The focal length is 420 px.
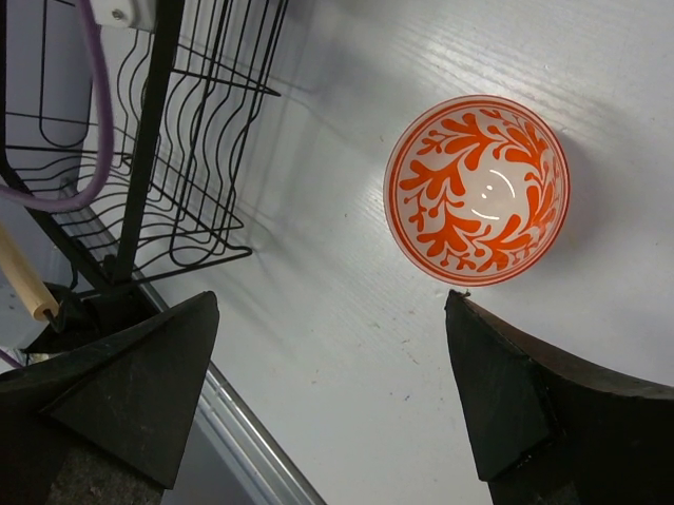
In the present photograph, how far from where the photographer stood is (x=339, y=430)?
16.56 inches

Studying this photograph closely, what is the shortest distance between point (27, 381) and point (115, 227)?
0.641 m

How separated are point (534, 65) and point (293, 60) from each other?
21.7cm

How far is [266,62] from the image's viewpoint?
0.408 m

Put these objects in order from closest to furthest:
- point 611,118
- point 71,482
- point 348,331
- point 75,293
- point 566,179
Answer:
point 71,482
point 566,179
point 611,118
point 348,331
point 75,293

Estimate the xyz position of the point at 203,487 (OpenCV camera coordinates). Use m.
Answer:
(-0.192, 0.337, 0.593)

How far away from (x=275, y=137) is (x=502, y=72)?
0.729 feet

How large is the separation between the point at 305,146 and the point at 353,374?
0.734ft

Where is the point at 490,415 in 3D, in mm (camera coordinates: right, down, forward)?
(38, 40, 101)

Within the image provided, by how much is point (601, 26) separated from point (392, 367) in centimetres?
29.2

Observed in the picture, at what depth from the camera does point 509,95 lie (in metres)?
0.280

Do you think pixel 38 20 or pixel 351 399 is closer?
pixel 351 399

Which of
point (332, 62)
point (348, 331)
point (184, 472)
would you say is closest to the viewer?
point (332, 62)

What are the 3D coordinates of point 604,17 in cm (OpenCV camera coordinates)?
(16.0, -14.1, 24.2)

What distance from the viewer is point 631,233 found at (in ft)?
0.817

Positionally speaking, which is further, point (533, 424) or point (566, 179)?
point (566, 179)

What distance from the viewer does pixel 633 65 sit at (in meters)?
0.237

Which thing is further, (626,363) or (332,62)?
(332,62)

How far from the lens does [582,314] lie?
0.271 meters

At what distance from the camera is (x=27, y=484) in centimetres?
6.6

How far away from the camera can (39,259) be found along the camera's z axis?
80.1 cm

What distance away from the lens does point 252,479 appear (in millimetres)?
517

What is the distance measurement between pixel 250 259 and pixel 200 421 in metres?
0.263
